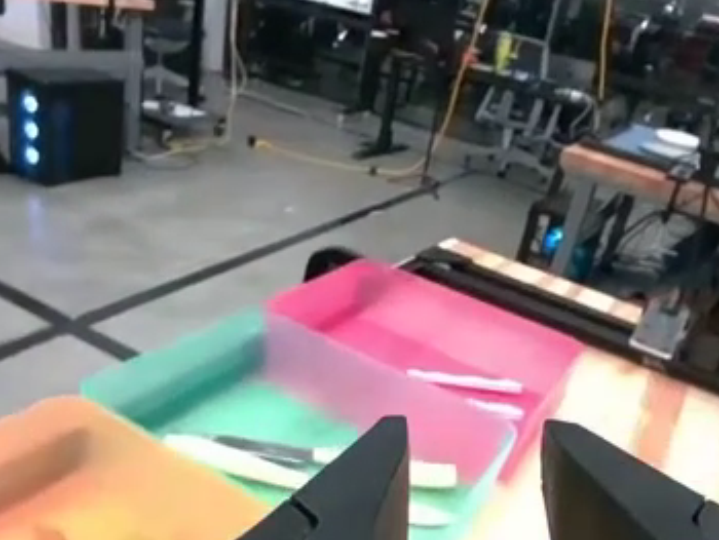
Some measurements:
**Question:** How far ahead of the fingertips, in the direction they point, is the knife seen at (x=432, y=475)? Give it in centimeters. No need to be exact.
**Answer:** 34 cm along the approach axis.

